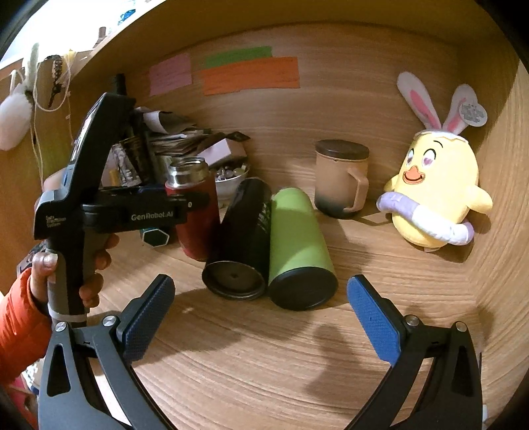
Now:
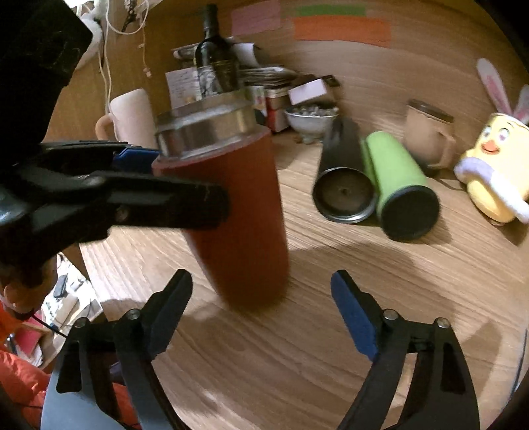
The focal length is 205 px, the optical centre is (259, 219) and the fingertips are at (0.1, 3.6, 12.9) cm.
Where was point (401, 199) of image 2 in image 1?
[284, 282]
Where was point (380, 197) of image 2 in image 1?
[269, 277]
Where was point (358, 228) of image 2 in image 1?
[252, 304]
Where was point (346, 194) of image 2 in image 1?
[237, 277]
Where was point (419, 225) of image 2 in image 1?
[313, 297]
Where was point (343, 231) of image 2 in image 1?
[236, 309]
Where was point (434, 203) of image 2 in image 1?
[328, 278]
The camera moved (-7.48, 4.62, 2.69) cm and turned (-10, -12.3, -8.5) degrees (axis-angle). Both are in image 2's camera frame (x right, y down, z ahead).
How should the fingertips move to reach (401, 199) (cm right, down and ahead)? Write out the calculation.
Same point in image 1: (284, 282)
Lens distortion: too large to triangulate
Depth: about 14.7 cm
Right of the camera: about 12.4 cm
Down from the camera: about -1.8 cm
Offset = (right, down, depth) - fingertips = (12.4, -1.8, 14.7) - (0.1, 3.6, 12.9) = (12.3, -5.4, 1.8) cm
If I closed now, would that point be between the fingertips? no
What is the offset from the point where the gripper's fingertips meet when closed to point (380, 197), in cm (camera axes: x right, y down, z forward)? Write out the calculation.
Same point in image 1: (269, 277)
Lens distortion: too large to triangulate
Depth: about 16.8 cm
Right of the camera: about 11.3 cm
Down from the camera: about -2.1 cm
Offset = (right, down, depth) - fingertips = (11.3, -2.1, 16.8) - (0.1, 3.6, 12.9) = (11.2, -5.7, 3.9) cm
If I closed now, would that point be between the fingertips? no
